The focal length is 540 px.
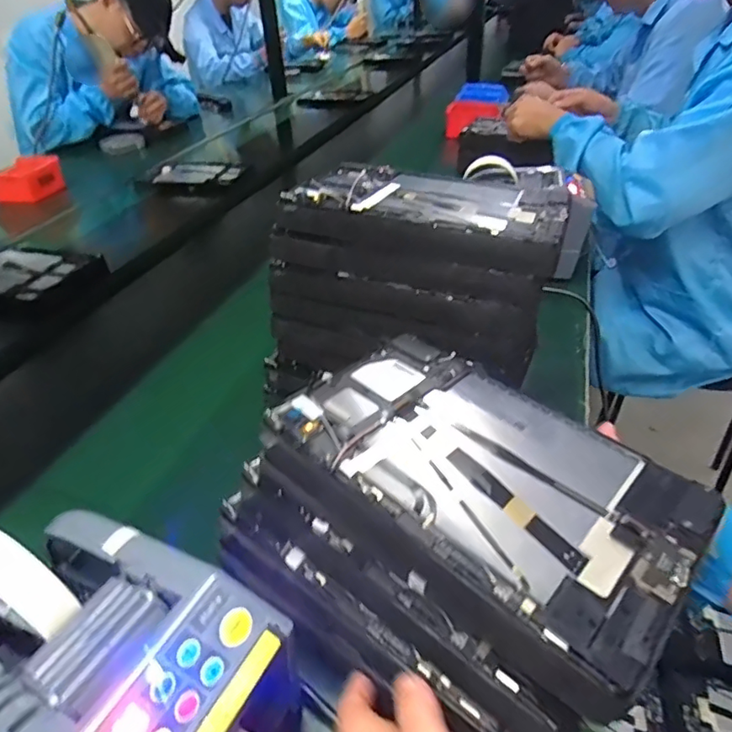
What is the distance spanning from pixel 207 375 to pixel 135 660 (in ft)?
1.41

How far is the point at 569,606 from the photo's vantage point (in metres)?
0.25

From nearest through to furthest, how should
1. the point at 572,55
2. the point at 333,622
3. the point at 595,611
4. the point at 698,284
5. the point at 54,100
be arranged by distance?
the point at 595,611, the point at 333,622, the point at 698,284, the point at 54,100, the point at 572,55

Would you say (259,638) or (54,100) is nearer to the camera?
(259,638)

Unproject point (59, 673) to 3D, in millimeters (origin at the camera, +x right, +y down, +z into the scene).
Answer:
(-144, 144, 251)

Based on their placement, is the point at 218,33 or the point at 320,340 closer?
the point at 320,340

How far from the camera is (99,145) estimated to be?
1.52 meters

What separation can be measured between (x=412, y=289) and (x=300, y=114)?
73.65 inches

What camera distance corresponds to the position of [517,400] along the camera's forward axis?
0.37 meters

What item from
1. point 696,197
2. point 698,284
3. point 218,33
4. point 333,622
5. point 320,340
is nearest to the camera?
point 333,622

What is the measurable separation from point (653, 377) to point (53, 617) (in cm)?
102.4

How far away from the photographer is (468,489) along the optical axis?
302mm

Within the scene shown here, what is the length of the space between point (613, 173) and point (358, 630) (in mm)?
812

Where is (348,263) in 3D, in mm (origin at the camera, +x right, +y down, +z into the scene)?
(-15, -89, 467)

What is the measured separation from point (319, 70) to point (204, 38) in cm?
57.1

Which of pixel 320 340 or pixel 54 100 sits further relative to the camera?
pixel 54 100

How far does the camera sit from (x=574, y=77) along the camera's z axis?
1.69m

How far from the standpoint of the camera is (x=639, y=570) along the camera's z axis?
26.2 cm

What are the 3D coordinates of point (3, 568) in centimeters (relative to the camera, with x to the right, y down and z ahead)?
(-17.9, 10.0, 26.5)

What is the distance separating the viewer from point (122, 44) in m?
1.43

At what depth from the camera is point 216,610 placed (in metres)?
0.27

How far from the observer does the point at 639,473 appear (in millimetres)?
314

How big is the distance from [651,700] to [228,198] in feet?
4.08
